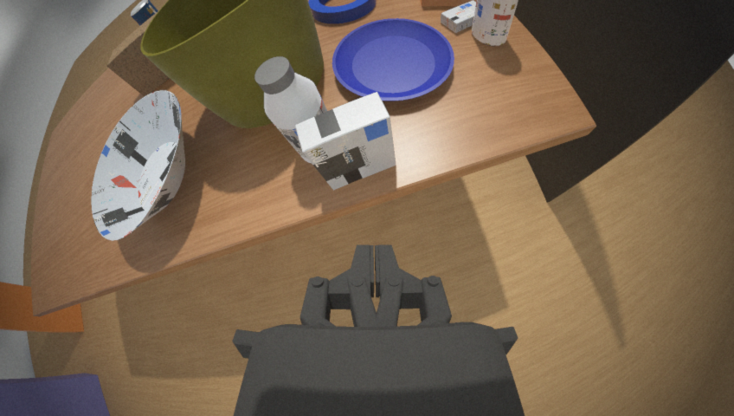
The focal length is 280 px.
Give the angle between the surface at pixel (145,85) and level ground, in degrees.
roughly 90°

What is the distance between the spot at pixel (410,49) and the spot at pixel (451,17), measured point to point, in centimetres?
roughly 8.6 centimetres

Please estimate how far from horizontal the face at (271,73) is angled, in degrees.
roughly 0°

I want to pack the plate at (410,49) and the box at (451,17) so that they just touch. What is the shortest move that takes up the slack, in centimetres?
roughly 3.4 centimetres

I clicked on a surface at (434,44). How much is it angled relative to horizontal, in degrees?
roughly 35°

